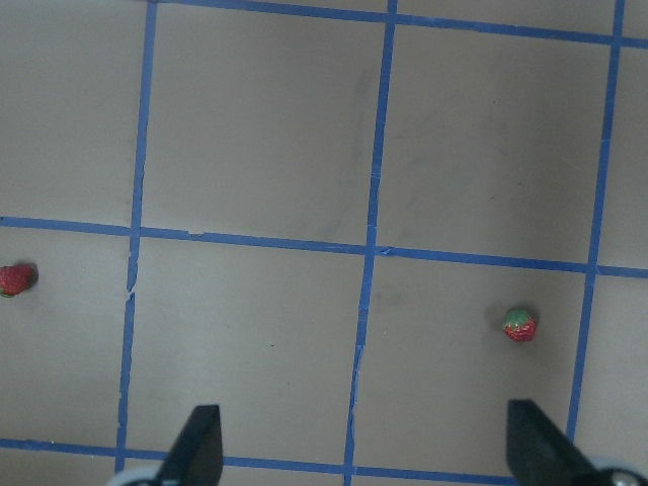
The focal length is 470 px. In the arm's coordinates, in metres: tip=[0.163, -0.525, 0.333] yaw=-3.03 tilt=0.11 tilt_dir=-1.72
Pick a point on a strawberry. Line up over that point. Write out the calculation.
Strawberry: at (18, 277)
Spot straight below the gripper: (332, 301)
Error right in the image ≈ -0.311 m
Error up in the image ≈ 0.034 m
Image right, in the arm's axes = (cos(yaw), sin(yaw)) = (cos(-3.03), sin(-3.03)) = (-0.994, -0.111)
Image up, in the arm's axes = (-sin(yaw), cos(yaw)) = (0.111, -0.994)
Move = error right · image right + error up · image up = -0.311 · (-0.994, -0.111) + 0.034 · (0.111, -0.994) = (0.313, 0.001) m
Goal = tip + move = (0.163, -0.525) + (0.313, 0.001) = (0.476, -0.524) m
Length of the move = √(0.313² + 0.001²) = 0.313 m
Lined up before moving (within 0.02 m)? 0.313 ≥ 0.02, so no
